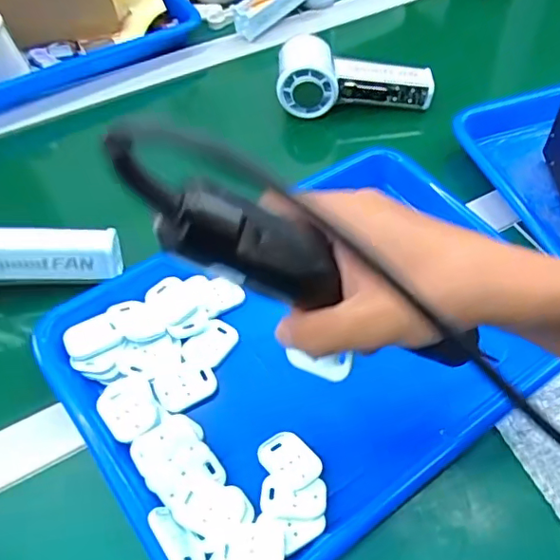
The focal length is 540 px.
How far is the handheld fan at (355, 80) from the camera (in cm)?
53.2
